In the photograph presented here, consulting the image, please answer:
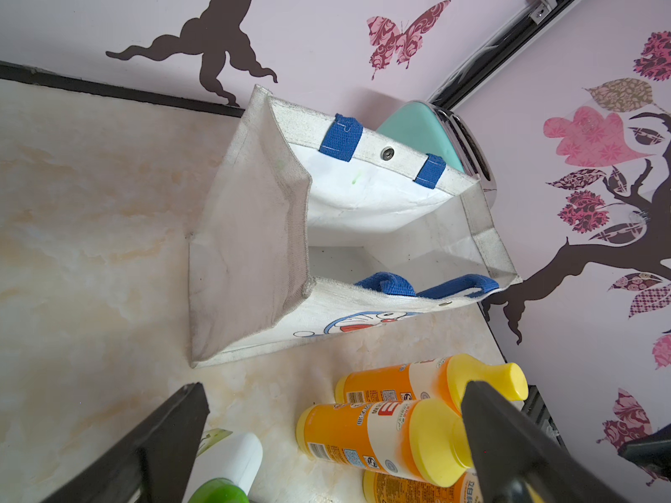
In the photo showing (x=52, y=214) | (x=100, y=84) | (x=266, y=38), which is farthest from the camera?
(x=266, y=38)

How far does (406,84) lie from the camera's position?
0.702 meters

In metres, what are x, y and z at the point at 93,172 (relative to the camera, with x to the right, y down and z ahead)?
(-0.282, -0.086, 0.320)

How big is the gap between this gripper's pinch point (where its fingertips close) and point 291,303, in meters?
0.072

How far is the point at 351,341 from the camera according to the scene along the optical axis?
456mm

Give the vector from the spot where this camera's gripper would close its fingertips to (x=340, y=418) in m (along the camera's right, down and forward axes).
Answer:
(0.006, 0.114, 0.199)

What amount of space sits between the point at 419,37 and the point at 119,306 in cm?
68.6

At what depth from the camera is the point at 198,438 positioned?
97mm

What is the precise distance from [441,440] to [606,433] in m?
0.759

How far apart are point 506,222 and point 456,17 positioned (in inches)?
18.38

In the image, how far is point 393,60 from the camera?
0.610 metres

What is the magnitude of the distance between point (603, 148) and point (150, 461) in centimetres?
84.8

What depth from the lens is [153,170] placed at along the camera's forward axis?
0.362 meters

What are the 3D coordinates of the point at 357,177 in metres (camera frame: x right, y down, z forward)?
(0.024, -0.076, 0.306)

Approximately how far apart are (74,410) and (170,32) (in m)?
0.431

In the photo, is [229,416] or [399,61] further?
[399,61]

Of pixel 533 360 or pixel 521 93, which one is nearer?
pixel 521 93

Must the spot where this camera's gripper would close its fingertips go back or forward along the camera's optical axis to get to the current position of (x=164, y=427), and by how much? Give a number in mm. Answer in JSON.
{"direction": "back", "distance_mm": 18}

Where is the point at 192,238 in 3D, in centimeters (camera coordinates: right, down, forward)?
(-18.0, -1.6, 35.1)

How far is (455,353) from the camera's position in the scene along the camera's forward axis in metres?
0.608

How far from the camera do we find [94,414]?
255mm

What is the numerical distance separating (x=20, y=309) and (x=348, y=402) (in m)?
0.354

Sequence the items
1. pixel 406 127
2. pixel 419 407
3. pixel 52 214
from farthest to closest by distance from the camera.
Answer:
pixel 406 127
pixel 52 214
pixel 419 407

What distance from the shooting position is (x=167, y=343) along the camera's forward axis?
1.007 ft

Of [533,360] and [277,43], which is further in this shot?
[533,360]

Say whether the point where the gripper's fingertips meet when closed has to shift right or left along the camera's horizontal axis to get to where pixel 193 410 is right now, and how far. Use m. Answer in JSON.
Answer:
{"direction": "left", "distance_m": 0.045}

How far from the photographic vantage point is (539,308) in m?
0.725
